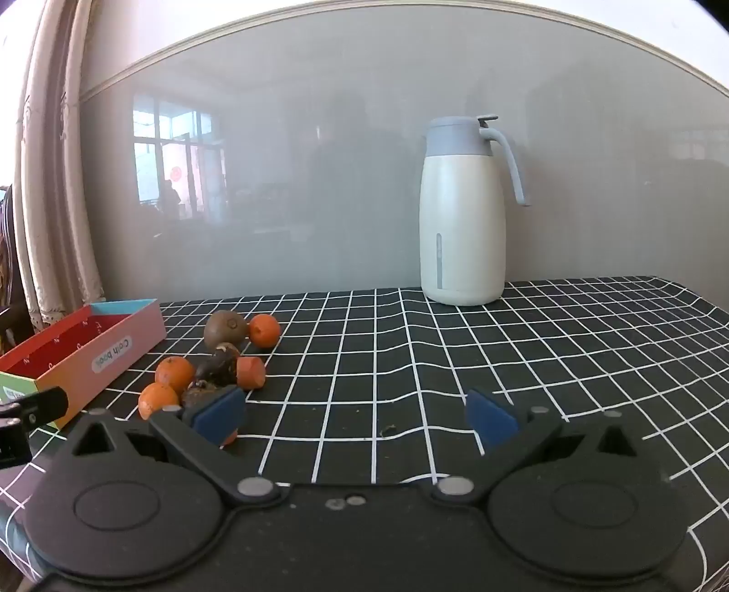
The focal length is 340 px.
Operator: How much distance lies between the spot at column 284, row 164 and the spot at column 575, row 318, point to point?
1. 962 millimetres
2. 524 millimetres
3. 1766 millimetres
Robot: 2
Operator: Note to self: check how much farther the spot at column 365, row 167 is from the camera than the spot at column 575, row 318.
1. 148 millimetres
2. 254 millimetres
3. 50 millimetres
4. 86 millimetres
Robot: 1
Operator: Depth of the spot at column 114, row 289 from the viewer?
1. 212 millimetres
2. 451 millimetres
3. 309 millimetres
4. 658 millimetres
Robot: 4
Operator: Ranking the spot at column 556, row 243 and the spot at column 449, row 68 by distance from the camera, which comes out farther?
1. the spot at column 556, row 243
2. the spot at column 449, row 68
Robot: 1
